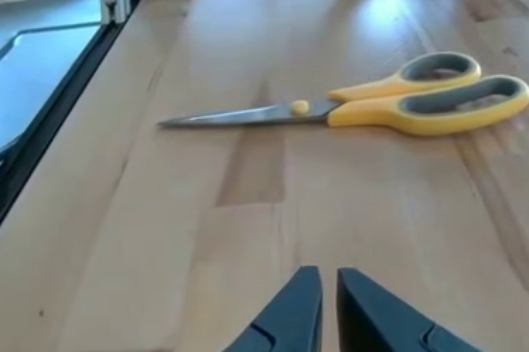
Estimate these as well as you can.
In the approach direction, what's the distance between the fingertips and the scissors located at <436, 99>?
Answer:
14.7 cm
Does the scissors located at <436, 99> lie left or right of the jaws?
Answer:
right
